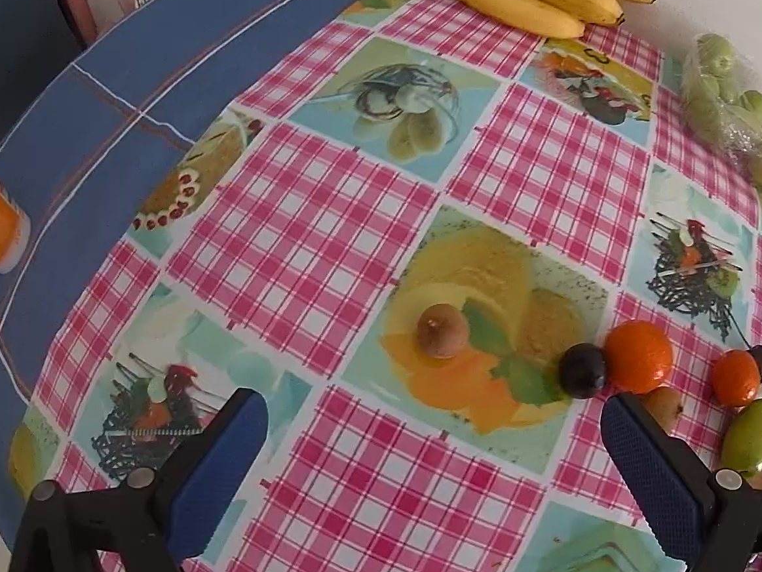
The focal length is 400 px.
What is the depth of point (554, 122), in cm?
26.7
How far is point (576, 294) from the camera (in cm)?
21.8
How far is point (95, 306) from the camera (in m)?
0.179
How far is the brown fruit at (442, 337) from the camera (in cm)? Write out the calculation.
Real span ≈ 2.6 cm
Endpoints: (442, 304), (442, 359)
Apparent span = 359 - 304 = 55 px
Depth = focal length * real span / apparent span = 400 * 2.6 / 55 = 18.9 cm
